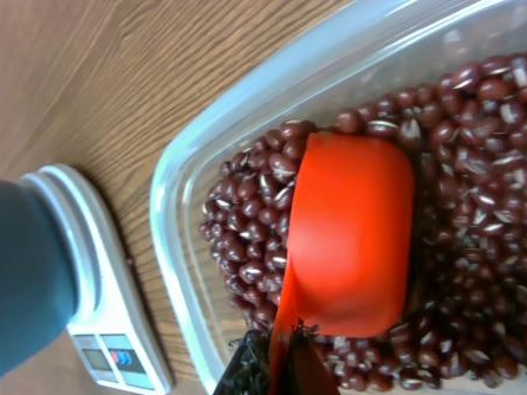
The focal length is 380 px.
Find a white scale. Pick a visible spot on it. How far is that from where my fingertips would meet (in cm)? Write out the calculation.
Where the fingertips would meet: pixel (285, 352), depth ≈ 9.5 cm
White scale: pixel (109, 330), depth ≈ 33.3 cm
Ahead = object depth − fingertip depth = 33.3 − 9.5 = 23.8 cm
Right of the fingertips ≈ -15.4 cm
Down from the fingertips ≈ 6.9 cm
Distance = √(ahead² + right² + down²) = √(23.8² + (-15.4)² + 6.9²) = 29.2 cm
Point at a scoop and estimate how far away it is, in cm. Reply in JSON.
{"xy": [364, 241], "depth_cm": 10.0}
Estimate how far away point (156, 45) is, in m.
0.23
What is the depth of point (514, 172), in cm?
9.8
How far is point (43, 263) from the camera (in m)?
0.28
